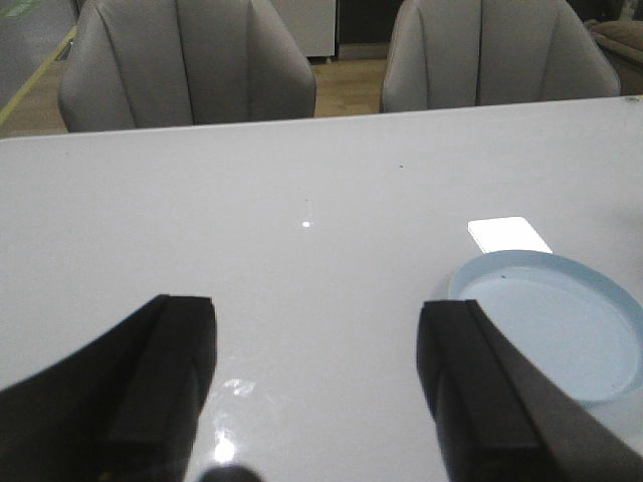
Pixel (193, 106) vs pixel (340, 258): how much deeper into the scene is the first? Round it. Answer in a sentence.
Along the optical axis, pixel (193, 106) is offset behind pixel (340, 258) by 0.53 m.

Please estimate how far pixel (340, 258) lies from pixel (344, 432). Round it. Answer in a sentence.
A straight line from pixel (340, 258) to pixel (344, 432) would be 0.21 m long.

Depth reading at pixel (212, 390)? Round it. Answer in a sentence.
Pixel (212, 390) is at a depth of 0.41 m.

How far is pixel (186, 454) to pixel (193, 106)? Round it. Answer in a sentence.
The 3D distance between pixel (186, 454) and pixel (193, 106) comes to 1.07 m.

What's the distance to pixel (186, 454) from the camera position? Round it. Answer in a sentence.
The z-distance from the camera to pixel (186, 454) is 0.09 m.

